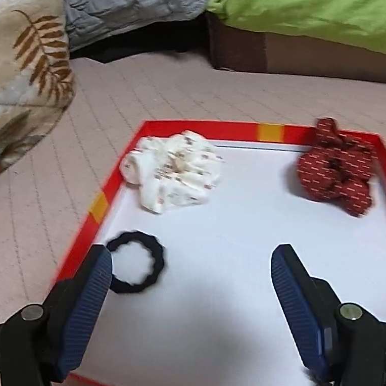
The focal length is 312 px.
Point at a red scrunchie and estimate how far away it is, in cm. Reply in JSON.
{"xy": [340, 174], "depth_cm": 25.6}
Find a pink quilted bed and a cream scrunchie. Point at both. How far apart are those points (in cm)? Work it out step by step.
Pink quilted bed: pixel (4, 252), depth ≈ 25.0 cm
Cream scrunchie: pixel (176, 176), depth ≈ 26.6 cm
Gap in the image plane ≈ 18.0 cm
Depth gap = 26.6 − 25.0 = 1.6 cm
Straight-line distance = √(gap in the image plane² + depth gap²) = √(18.0² + 1.6²) = 18.1 cm
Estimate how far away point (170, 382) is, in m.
0.16
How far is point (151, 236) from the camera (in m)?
0.24
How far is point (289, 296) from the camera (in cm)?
9.3
